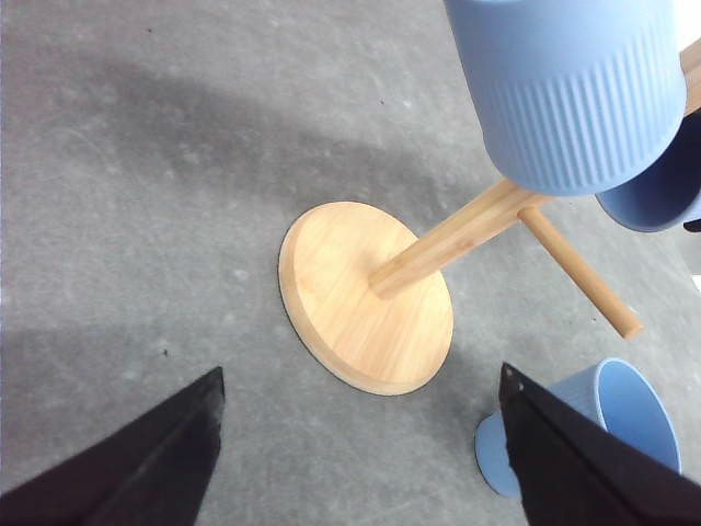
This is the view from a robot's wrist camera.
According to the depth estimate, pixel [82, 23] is 33.9 centimetres from the camera.
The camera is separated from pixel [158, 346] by 26.9 centimetres.
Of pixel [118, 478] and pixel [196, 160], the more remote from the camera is pixel [196, 160].
